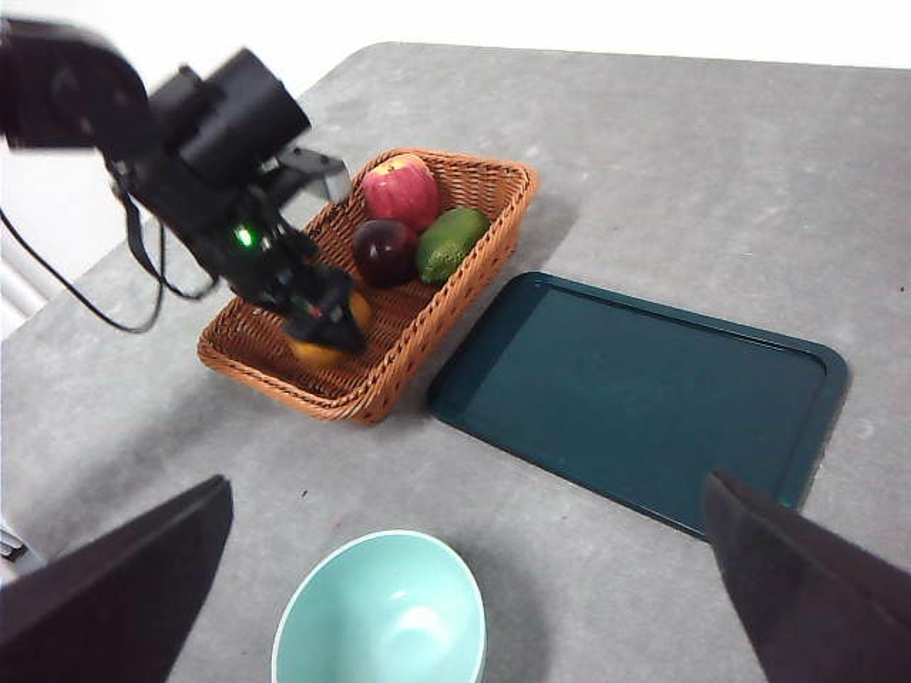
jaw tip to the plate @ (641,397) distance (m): 0.353
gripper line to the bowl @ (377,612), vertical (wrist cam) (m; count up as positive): -0.229
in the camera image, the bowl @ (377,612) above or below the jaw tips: below
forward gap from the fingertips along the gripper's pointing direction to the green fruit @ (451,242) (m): 0.423
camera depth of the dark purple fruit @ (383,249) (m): 0.546
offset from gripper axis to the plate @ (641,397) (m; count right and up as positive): (0.123, -0.130)
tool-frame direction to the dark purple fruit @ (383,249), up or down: down
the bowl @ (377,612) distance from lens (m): 0.398
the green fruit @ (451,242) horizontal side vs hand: left
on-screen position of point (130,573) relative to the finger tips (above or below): below
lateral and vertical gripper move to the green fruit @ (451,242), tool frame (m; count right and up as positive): (-0.012, -0.045)
